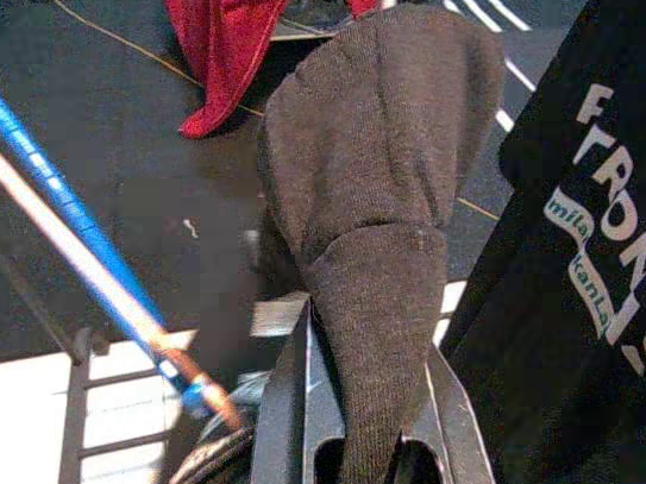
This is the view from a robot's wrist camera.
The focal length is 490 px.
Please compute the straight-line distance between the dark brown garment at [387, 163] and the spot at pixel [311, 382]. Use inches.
2.1 in.
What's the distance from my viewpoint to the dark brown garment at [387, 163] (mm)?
107 mm.
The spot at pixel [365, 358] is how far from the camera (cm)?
7.0 cm.
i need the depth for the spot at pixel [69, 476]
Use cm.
80.9 cm.
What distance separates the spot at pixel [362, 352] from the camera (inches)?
2.8 in.
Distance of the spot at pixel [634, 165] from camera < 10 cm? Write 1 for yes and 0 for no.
0
